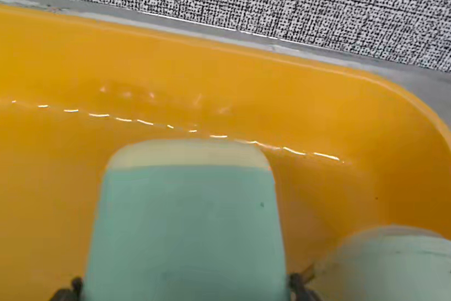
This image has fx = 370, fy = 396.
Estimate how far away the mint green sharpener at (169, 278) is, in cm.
8.4
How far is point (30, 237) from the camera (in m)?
0.21
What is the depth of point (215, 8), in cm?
37.6
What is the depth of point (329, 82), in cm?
23.4
